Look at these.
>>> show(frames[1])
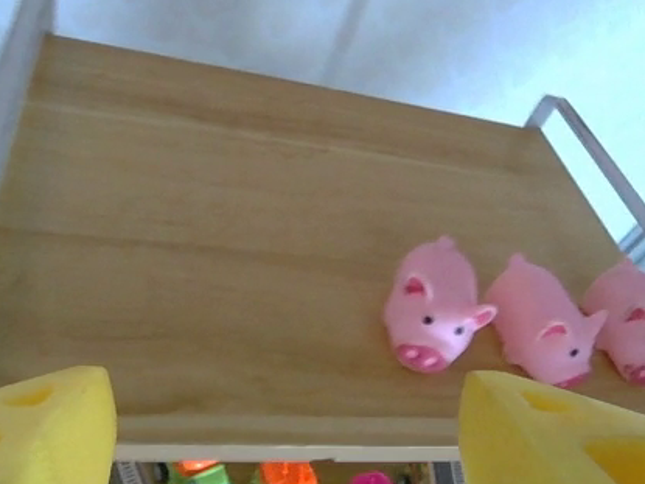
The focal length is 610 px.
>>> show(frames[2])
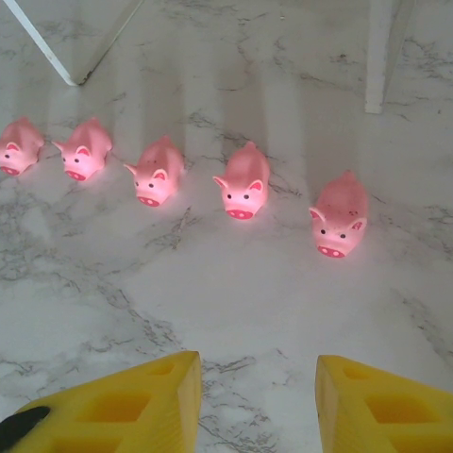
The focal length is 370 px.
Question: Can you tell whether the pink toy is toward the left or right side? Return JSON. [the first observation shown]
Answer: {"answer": "right"}

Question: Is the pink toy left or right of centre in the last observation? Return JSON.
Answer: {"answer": "right"}

